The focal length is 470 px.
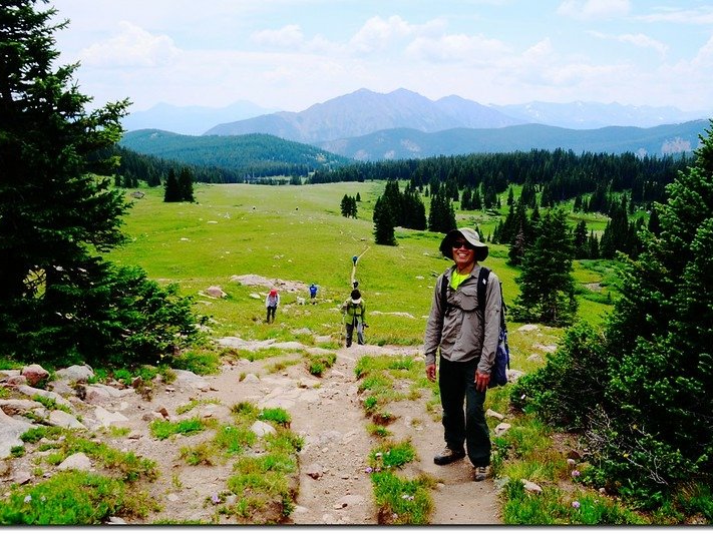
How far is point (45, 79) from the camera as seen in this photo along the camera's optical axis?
11.5 metres

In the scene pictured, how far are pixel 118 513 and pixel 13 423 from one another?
3.17 meters

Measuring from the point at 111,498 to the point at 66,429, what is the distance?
2752 millimetres

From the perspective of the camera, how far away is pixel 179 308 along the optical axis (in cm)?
1411

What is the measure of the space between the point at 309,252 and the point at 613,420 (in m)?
49.4

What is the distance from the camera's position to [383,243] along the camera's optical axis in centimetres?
7240

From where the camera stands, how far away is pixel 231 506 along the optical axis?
658cm

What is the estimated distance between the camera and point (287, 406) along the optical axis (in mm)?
11571

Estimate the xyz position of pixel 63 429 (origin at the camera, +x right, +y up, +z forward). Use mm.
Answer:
(-5234, -2905, 8410)

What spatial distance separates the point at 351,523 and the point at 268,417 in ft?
13.5

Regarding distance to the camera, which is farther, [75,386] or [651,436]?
[75,386]

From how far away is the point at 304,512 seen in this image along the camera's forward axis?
6.83m

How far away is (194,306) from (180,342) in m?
15.8

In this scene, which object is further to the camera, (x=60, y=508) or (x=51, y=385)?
(x=51, y=385)

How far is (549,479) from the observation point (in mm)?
6929

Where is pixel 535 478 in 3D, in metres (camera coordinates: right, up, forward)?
(2.63, -3.12, 6.87)

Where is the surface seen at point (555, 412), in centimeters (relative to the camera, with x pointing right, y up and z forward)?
(377, -276, 884)

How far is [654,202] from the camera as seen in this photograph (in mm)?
9062

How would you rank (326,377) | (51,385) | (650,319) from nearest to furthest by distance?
(650,319) → (51,385) → (326,377)

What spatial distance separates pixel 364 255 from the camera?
57618 millimetres

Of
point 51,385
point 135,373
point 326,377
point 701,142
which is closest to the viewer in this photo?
point 701,142

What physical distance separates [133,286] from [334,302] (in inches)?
905

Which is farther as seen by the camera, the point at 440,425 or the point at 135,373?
the point at 135,373
